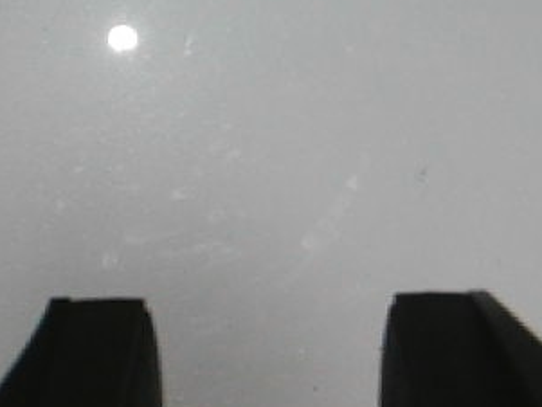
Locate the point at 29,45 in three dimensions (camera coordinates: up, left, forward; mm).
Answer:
(67, 103, 371)

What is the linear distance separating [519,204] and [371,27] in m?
0.10

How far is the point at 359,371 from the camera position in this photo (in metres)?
0.33

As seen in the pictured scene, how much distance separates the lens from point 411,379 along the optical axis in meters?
0.10

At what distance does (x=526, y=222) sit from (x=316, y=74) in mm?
104

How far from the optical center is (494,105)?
14.78 inches

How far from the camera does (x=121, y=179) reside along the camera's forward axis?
351mm

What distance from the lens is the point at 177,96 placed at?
0.37 meters

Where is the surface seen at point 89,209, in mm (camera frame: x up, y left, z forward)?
(-2, 71, 345)

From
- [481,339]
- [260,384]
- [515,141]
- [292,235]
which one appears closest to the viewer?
[481,339]

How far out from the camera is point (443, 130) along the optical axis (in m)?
0.37

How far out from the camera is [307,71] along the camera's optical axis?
376 millimetres

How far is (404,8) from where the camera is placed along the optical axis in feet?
1.28

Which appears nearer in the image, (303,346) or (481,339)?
(481,339)

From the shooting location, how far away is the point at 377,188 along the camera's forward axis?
14.05 inches

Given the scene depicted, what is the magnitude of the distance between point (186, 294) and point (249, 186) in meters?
0.05

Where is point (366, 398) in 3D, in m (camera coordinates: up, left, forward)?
(-0.069, -0.034, 0.325)

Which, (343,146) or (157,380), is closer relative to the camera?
(157,380)

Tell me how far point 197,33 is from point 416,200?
4.64 inches

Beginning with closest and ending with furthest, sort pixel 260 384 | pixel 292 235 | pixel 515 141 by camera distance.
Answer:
pixel 260 384 → pixel 292 235 → pixel 515 141

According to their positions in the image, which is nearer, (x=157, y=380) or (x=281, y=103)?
(x=157, y=380)

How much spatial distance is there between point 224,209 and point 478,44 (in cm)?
13.6

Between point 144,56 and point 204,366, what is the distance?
133mm
